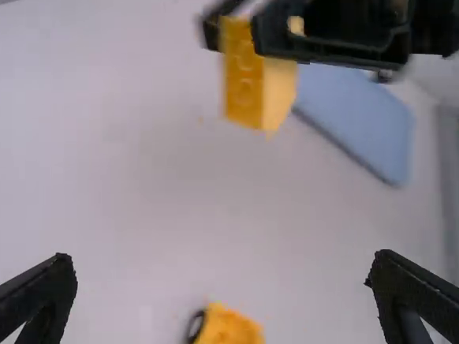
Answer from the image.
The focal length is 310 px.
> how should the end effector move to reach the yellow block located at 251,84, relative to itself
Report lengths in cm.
1 cm to the right, 4 cm up, 7 cm forward
